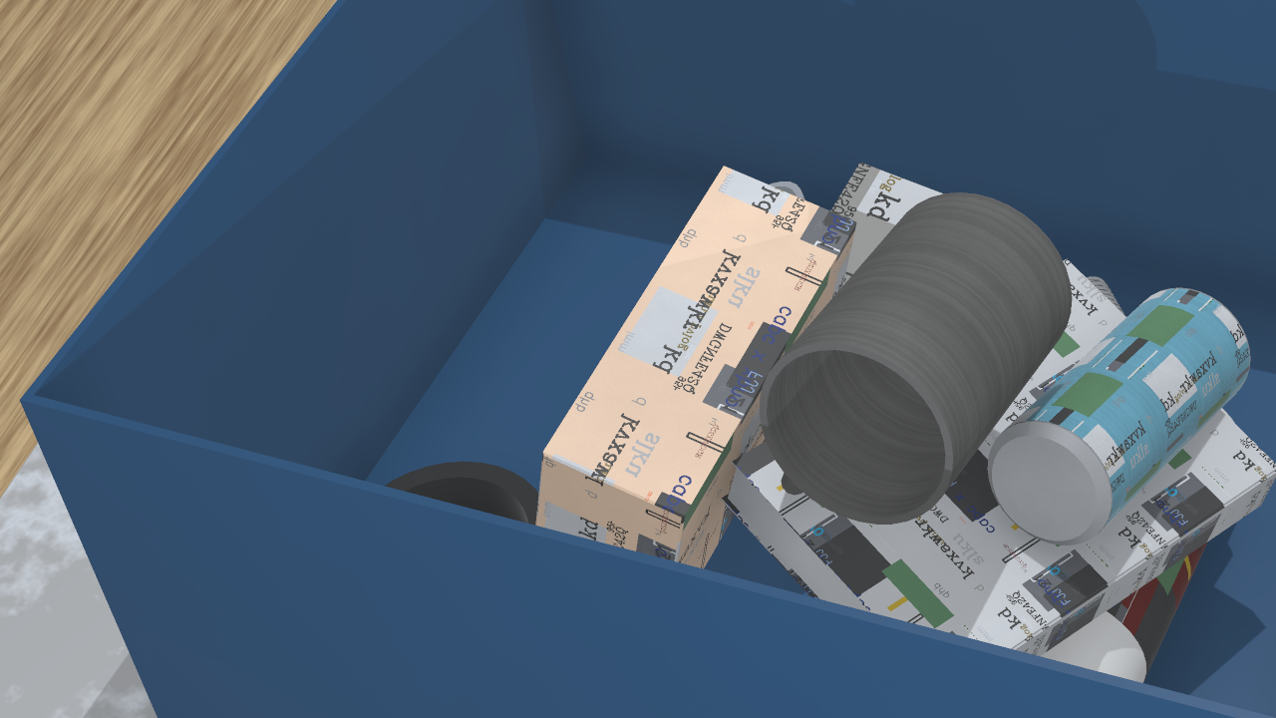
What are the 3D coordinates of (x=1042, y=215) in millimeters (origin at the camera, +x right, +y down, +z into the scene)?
(188, -67, 1471)

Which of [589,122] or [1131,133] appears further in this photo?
[589,122]

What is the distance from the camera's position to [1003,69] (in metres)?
1.415

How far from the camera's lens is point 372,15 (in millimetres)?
1372

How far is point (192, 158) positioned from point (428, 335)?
1.209 m

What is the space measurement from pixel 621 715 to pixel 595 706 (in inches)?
0.42

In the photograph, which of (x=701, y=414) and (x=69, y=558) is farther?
(x=69, y=558)

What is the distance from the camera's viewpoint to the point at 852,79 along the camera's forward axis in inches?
57.60

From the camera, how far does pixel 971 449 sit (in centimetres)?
114.3

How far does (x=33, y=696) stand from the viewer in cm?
139.6

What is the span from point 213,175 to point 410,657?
8.71 inches

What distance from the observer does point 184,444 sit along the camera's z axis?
1.175 metres

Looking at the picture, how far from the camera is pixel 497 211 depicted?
1514mm

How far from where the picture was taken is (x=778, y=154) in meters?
1.523

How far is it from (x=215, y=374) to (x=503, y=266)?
0.803 feet

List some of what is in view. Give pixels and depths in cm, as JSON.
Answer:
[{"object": "mug", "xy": [934, 326], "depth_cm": 113.6}, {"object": "can", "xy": [1118, 416], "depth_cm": 120.8}]

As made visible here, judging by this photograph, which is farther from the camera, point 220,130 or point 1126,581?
point 220,130

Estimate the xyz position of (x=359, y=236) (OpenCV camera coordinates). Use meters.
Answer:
(-0.124, -0.054, 1.402)
